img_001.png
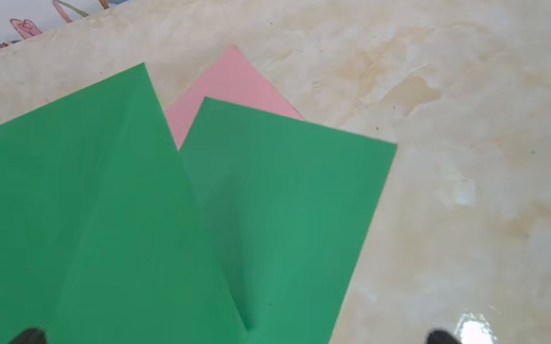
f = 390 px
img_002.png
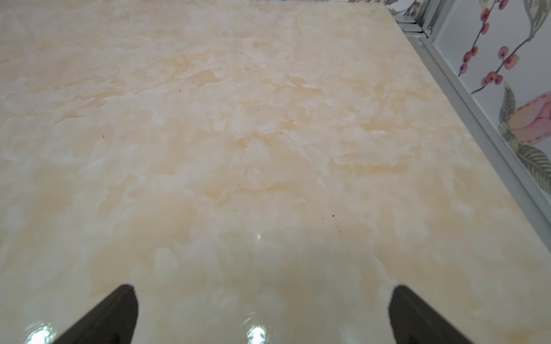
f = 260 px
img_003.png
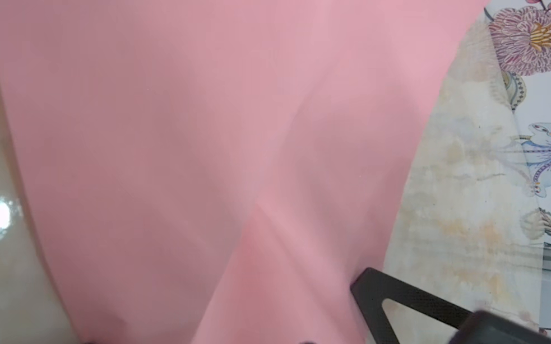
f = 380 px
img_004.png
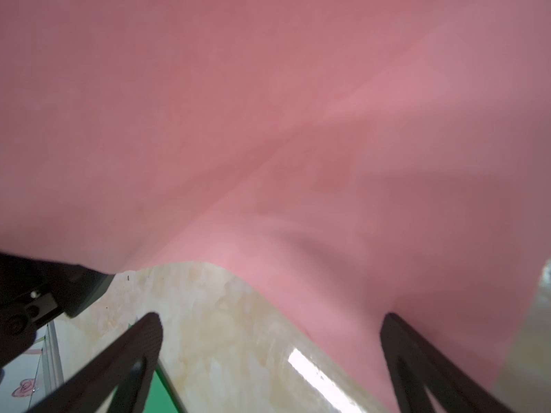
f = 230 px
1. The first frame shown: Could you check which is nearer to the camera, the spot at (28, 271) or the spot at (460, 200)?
The spot at (28, 271), by the look of it.
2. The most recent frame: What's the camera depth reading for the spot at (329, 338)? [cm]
Depth: 11.3 cm.
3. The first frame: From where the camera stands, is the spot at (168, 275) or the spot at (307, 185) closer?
The closer one is the spot at (168, 275).
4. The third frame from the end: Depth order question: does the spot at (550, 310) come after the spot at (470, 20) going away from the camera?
Nope
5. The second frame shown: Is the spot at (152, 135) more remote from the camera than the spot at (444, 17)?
Nope
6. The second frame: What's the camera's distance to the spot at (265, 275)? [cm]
19.2 cm, roughly.
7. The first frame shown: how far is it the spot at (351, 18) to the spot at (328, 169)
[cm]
It comes to 14.1 cm.
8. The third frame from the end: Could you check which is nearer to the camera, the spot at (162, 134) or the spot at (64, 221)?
That would be the spot at (64, 221).
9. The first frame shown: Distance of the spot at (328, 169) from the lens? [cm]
The spot at (328, 169) sits about 31.2 cm away.
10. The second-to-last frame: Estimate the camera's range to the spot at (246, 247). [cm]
That's 13.3 cm.
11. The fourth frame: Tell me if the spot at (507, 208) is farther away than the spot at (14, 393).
Nope
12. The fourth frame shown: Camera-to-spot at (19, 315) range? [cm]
Somewhere near 10.0 cm.
